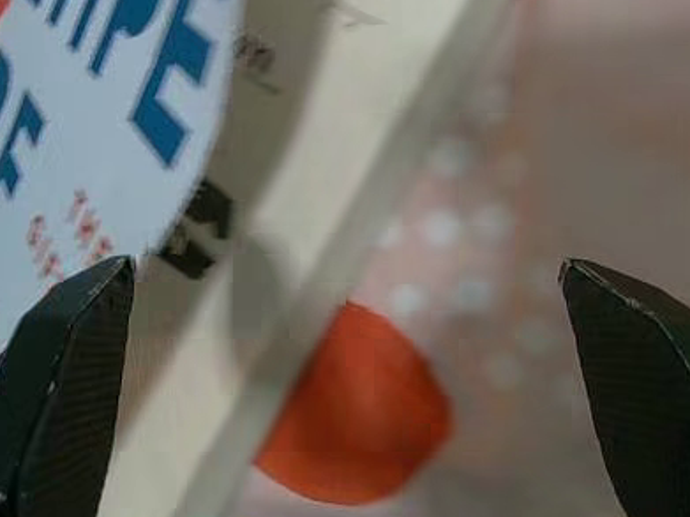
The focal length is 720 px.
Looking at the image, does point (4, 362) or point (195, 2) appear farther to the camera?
point (195, 2)

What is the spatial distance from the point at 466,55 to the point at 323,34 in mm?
29

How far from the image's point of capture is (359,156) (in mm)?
140

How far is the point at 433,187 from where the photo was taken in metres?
0.139

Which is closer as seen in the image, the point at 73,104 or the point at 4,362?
the point at 4,362

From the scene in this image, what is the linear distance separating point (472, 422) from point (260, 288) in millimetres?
51

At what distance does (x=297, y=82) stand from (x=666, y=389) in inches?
3.48

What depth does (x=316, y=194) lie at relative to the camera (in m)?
0.142

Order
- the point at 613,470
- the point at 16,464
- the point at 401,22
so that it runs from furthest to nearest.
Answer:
1. the point at 401,22
2. the point at 613,470
3. the point at 16,464

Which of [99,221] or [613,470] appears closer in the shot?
[613,470]

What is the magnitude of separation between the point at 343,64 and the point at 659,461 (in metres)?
0.086

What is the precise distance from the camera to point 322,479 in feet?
0.523

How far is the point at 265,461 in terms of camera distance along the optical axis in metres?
0.160

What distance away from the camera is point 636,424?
0.312 ft

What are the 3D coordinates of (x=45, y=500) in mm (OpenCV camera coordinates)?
(-31, 25, 73)

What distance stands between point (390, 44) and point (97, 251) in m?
0.073

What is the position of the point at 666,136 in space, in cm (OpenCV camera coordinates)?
(5.6, -2.2, 12.7)

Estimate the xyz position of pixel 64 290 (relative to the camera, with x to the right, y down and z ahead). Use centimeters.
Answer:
(-3.7, 0.4, 9.3)

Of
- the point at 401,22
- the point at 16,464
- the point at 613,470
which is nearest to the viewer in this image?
the point at 16,464

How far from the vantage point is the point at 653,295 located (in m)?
0.097

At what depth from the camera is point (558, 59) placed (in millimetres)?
130

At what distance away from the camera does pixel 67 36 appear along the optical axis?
175 millimetres

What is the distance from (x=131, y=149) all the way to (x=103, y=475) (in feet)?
0.233
